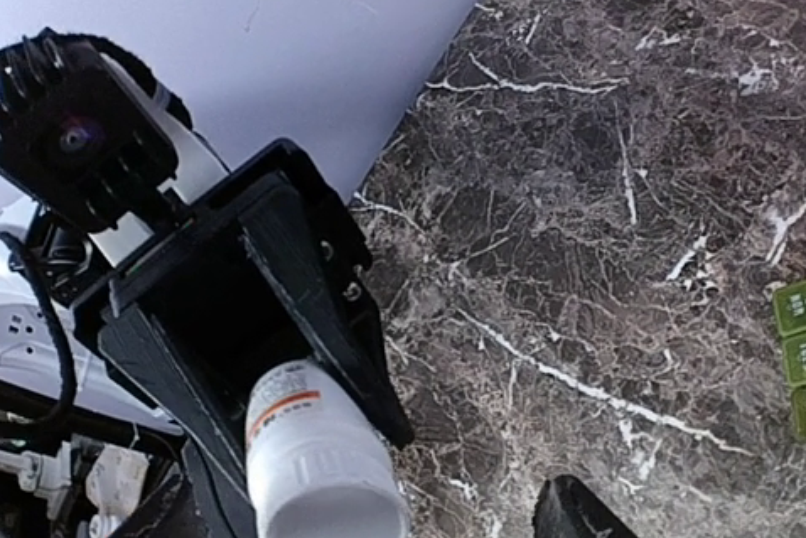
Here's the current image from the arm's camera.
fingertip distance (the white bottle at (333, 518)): 0.4in
